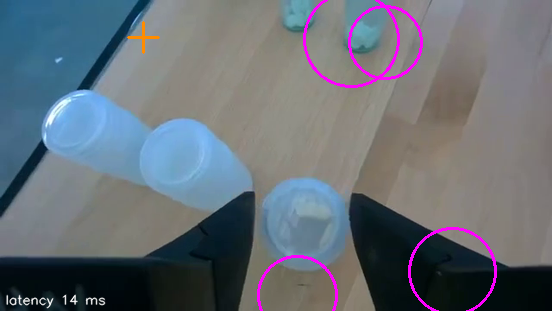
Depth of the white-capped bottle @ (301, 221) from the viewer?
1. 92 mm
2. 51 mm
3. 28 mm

1

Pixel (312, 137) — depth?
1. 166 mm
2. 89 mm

1

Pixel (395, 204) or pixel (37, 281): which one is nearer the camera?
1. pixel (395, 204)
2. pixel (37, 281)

2

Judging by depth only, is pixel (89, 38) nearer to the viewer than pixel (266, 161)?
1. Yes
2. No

2

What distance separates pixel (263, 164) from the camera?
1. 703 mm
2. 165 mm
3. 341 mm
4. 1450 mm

2

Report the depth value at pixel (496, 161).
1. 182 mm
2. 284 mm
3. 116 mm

2

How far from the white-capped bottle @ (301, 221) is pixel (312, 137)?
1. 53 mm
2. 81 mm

2

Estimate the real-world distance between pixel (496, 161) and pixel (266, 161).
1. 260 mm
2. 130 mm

1

